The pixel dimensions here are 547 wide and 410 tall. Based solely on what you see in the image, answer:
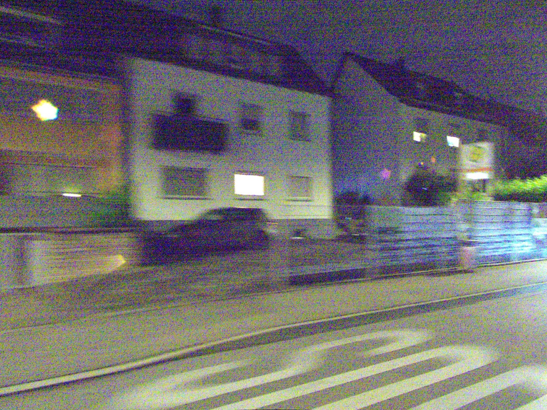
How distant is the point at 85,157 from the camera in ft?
44.8

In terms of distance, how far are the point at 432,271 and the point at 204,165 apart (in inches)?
376

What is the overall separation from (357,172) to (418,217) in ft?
46.7

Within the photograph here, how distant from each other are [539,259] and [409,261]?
5102 mm

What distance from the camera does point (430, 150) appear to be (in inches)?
829

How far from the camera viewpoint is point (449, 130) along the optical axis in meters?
22.2

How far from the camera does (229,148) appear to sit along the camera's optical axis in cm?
1472

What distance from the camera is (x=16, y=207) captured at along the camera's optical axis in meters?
11.6

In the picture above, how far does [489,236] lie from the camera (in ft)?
34.4

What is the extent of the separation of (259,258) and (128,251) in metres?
3.30

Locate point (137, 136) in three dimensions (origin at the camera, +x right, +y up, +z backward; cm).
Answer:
(-521, 254, -1295)

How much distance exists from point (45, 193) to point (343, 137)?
1831 cm

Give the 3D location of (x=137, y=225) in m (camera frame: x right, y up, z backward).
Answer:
(-3.56, -0.51, -8.84)

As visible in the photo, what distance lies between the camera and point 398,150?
19.7m

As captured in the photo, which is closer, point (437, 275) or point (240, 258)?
point (437, 275)

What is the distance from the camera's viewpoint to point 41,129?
39.5ft

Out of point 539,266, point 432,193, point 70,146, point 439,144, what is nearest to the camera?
point 539,266

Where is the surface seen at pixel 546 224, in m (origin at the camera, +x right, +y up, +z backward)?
(9.80, -0.68, -12.02)

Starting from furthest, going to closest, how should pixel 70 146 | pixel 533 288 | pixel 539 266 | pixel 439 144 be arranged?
pixel 439 144 → pixel 70 146 → pixel 539 266 → pixel 533 288

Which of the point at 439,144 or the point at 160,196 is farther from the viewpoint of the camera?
the point at 439,144

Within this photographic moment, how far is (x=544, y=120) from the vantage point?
23271mm

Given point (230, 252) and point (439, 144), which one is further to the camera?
point (439, 144)

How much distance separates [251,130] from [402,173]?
9923mm
